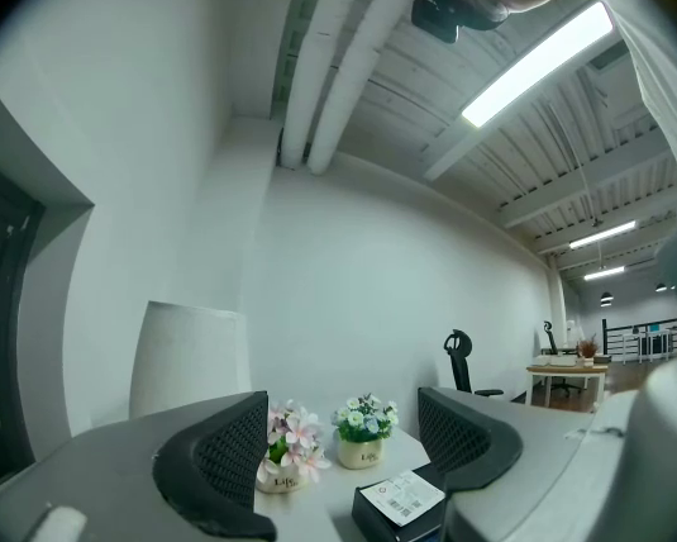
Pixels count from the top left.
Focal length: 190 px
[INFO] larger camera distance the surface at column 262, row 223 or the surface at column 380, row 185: the surface at column 380, row 185
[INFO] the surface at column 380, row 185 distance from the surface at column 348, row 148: 0.43 m
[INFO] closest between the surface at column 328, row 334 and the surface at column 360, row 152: the surface at column 328, row 334
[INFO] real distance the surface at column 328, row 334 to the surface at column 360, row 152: 1.54 m
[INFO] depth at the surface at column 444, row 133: 1.44 m
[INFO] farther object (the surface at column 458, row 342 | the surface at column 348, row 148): the surface at column 348, row 148
